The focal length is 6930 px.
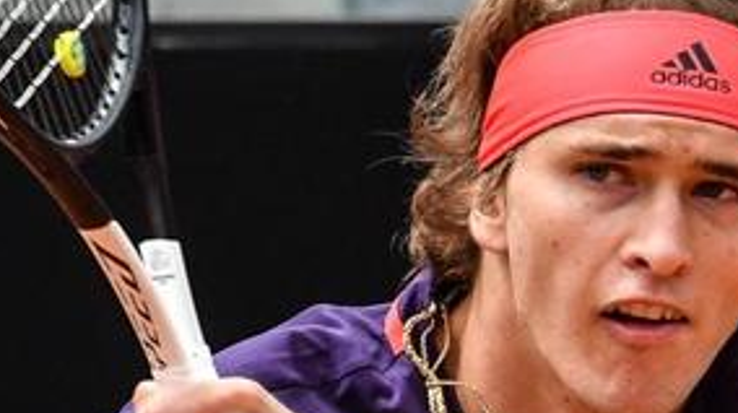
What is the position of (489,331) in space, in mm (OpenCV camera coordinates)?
(118, 122, 6771)

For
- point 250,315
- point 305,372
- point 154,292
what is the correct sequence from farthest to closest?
point 250,315, point 305,372, point 154,292

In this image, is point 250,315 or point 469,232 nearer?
point 469,232

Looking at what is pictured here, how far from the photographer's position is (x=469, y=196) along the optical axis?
704cm

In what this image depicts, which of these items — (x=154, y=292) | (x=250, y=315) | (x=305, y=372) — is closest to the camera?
(x=154, y=292)

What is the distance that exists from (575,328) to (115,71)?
1.76 ft

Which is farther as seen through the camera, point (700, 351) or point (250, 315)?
point (250, 315)

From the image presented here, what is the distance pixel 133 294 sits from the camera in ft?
18.6

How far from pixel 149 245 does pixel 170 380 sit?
0.69ft

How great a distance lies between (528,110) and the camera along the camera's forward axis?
21.8 feet

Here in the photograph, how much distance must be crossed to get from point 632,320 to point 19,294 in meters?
2.12

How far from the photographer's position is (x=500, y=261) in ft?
22.2

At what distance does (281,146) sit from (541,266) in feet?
6.36

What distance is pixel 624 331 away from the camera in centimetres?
634

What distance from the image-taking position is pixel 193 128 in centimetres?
837

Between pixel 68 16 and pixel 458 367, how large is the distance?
563 mm

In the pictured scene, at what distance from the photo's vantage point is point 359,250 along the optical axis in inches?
331

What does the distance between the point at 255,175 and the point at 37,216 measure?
10.6 inches

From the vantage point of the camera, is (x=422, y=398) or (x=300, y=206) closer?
(x=422, y=398)

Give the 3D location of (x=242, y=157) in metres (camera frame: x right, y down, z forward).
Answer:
(-0.15, -0.06, 8.38)

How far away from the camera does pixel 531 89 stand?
6.66 metres

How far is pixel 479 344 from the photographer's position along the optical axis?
267 inches

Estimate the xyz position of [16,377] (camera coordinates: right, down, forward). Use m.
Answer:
(-0.43, 0.21, 8.38)
